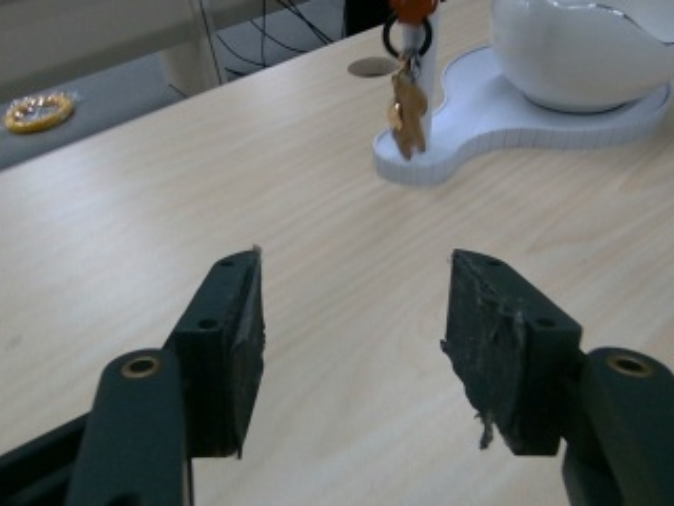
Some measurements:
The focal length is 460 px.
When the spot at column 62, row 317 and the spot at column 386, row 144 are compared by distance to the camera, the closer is the spot at column 62, row 317.
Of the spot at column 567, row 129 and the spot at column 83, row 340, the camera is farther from the spot at column 567, row 129.
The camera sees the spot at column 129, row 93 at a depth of 178.4 centimetres.
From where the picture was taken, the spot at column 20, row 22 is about 109.4 centimetres away.
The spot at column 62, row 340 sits 23.6 centimetres from the camera.
